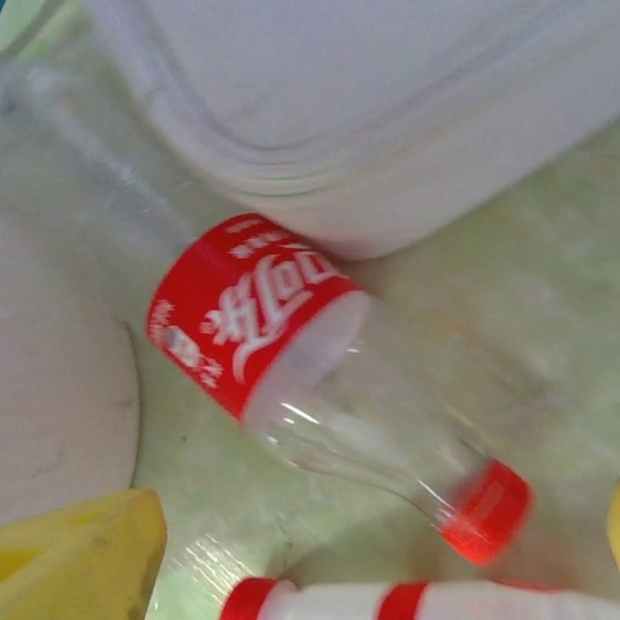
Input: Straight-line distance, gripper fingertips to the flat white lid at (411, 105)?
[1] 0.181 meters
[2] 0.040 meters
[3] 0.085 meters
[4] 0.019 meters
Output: 3
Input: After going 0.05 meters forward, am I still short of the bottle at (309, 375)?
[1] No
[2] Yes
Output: 2
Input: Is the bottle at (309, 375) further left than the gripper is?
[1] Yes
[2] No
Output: 1
